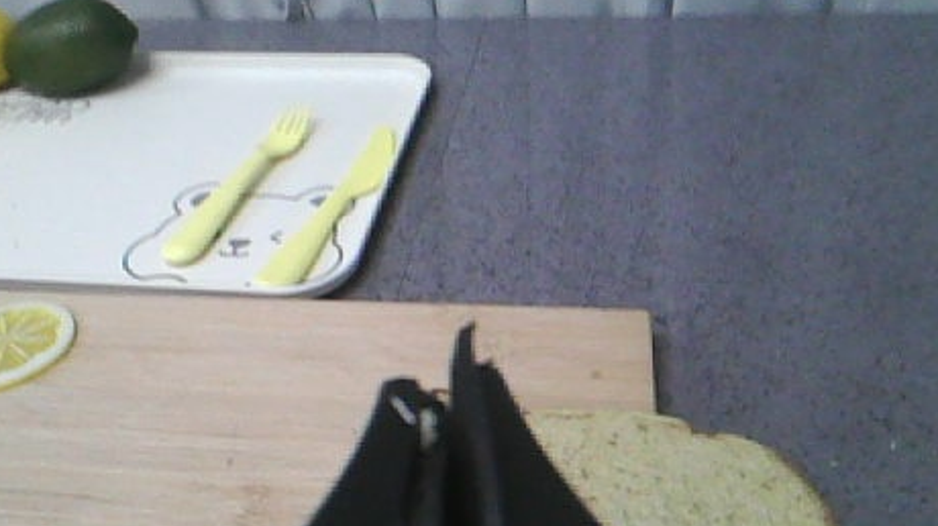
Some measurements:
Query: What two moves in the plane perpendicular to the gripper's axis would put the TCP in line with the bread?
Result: 3.4 inches right, 5.7 inches down
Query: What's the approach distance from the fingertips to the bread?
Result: 6.7 inches
